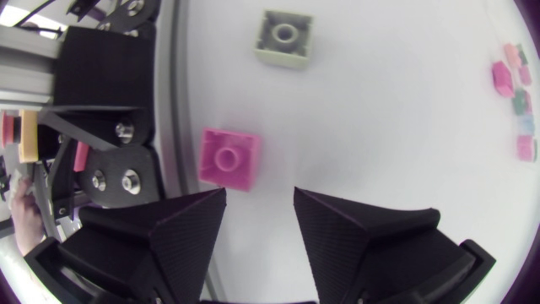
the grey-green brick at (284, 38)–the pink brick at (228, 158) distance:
8.0 cm.
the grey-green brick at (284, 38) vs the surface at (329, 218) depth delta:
3.4 cm.
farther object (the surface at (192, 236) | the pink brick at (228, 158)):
The pink brick at (228, 158).
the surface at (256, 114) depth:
12.4 cm.
